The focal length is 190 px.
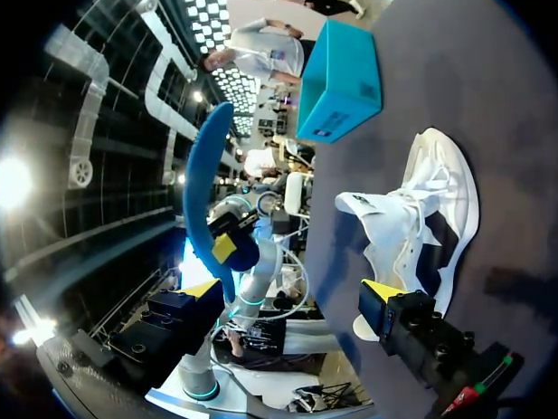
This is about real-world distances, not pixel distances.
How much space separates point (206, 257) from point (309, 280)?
75.0 cm

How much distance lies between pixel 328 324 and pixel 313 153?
2222 millimetres

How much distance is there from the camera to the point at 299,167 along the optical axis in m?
2.477

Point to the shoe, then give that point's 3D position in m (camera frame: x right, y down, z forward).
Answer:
(416, 216), at (0.136, 0.007, 0.154)

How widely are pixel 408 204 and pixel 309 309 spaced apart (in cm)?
308.3

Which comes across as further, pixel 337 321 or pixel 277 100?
pixel 277 100

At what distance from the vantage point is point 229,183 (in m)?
6.951

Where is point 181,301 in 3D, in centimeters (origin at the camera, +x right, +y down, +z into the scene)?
(-4.4, 4.1, 7.0)

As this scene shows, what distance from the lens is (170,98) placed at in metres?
4.667

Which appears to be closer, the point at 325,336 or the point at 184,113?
the point at 325,336

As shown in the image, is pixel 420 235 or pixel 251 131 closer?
pixel 420 235

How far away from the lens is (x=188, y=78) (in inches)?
194.95

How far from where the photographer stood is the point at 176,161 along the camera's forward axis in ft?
19.514

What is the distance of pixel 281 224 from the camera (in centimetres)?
275.2

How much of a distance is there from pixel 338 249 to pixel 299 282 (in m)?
3.688

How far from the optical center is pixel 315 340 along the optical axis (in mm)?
1273

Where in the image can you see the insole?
(203, 172)

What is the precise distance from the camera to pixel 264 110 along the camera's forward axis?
6.634 m

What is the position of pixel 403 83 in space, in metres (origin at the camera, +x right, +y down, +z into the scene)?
(0.245, -0.258, 0.259)
